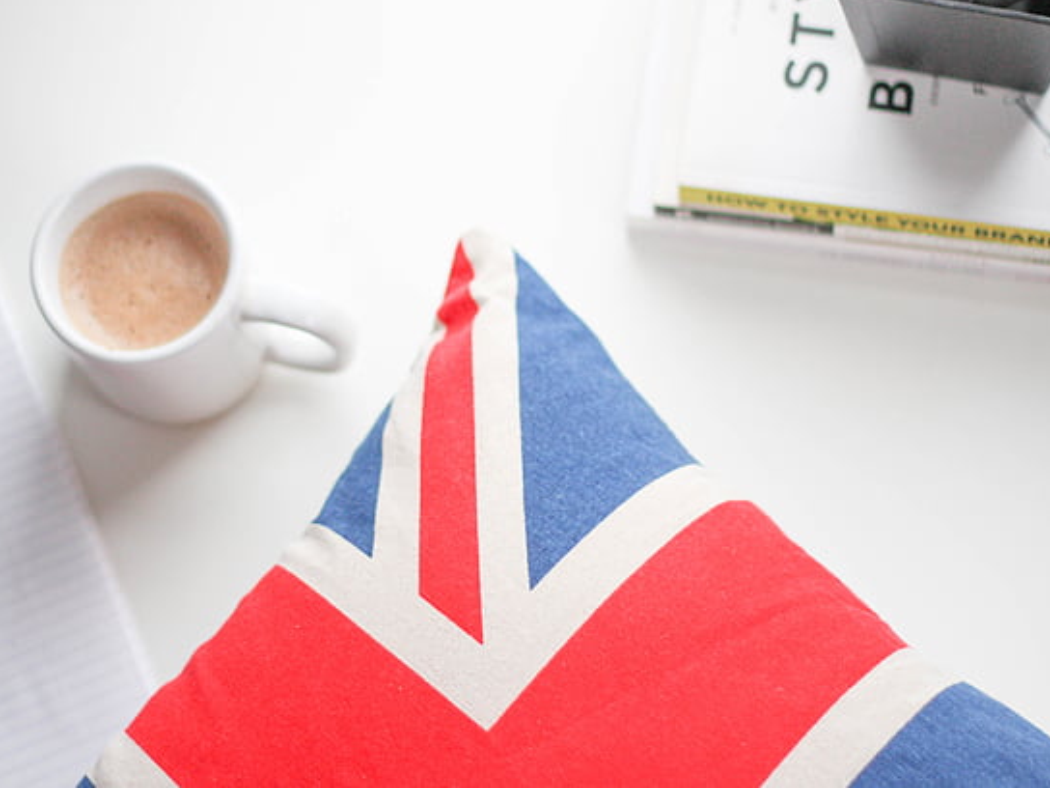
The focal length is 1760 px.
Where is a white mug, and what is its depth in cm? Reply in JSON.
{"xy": [211, 338], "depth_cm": 59.6}
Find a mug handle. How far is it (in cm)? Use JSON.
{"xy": [303, 319], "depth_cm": 60.0}
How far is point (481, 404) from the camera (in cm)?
55.4
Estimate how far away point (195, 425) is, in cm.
66.0
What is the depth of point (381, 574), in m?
0.54
